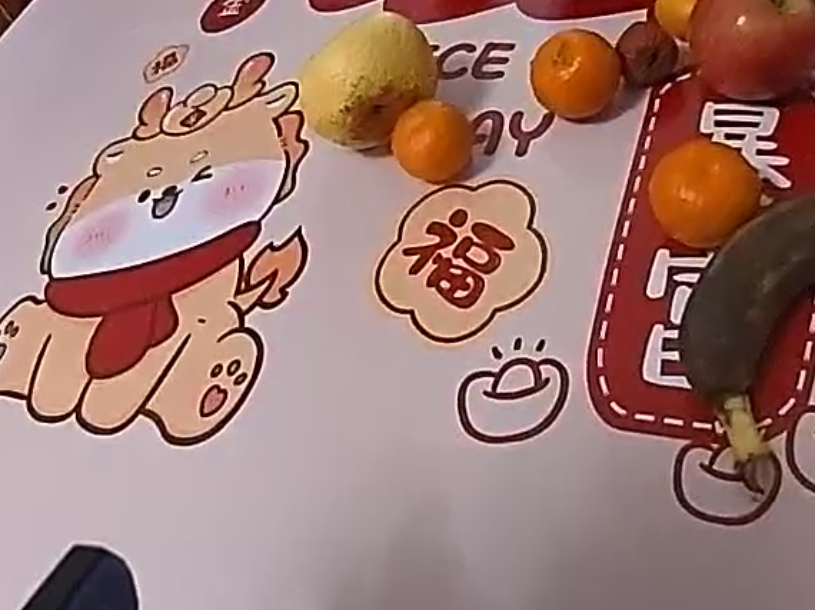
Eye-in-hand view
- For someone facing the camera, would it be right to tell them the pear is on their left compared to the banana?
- no
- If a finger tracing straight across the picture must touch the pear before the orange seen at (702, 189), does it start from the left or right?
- left
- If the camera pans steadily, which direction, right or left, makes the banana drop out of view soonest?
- left
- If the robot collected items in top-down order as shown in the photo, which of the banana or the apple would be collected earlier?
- the apple
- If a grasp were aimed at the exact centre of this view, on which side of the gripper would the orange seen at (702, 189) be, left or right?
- right
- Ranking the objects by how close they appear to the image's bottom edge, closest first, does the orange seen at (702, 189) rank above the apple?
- yes
